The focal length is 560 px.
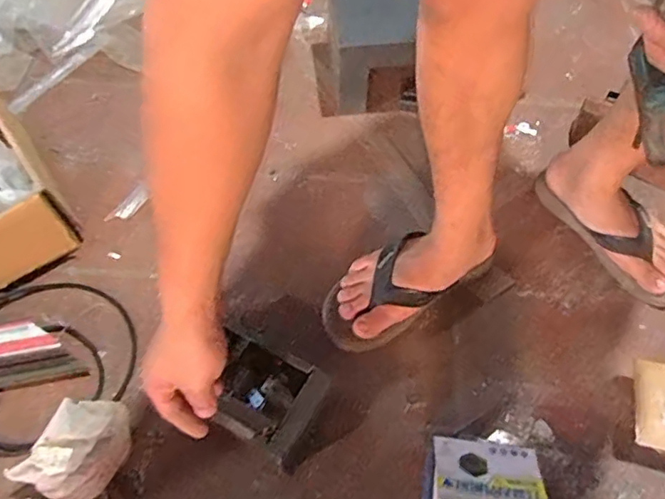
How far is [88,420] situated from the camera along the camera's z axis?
721 millimetres

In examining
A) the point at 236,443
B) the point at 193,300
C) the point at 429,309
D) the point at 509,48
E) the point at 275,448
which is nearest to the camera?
the point at 193,300

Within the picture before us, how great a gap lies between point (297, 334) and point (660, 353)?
524 mm

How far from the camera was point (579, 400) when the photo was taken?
76.6 cm

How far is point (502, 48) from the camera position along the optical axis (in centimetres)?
51.7

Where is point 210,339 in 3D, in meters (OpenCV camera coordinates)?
(-0.106, 0.079, 0.503)

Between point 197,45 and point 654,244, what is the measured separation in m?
0.784

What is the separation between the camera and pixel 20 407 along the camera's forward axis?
30.81 inches

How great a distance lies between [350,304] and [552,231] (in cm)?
35.7

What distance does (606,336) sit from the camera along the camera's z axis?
2.675ft

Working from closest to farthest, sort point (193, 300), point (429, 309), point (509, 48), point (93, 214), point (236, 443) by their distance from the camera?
point (193, 300) < point (509, 48) < point (236, 443) < point (429, 309) < point (93, 214)

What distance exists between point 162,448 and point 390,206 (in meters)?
0.493

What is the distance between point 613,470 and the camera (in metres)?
0.726

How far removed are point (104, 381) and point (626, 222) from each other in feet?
2.591

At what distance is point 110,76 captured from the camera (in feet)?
3.592

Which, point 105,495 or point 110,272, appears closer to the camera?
point 105,495

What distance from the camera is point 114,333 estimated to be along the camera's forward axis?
837mm

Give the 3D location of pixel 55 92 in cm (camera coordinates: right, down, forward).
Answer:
(-52.8, -30.1, 108.2)

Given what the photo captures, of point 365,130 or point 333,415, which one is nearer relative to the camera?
point 333,415

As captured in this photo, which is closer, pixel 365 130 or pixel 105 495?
pixel 105 495

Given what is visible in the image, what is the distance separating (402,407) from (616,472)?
11.25 inches

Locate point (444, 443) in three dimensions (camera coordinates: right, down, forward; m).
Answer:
(0.130, 0.223, 0.654)

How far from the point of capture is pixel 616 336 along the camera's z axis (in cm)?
81.6
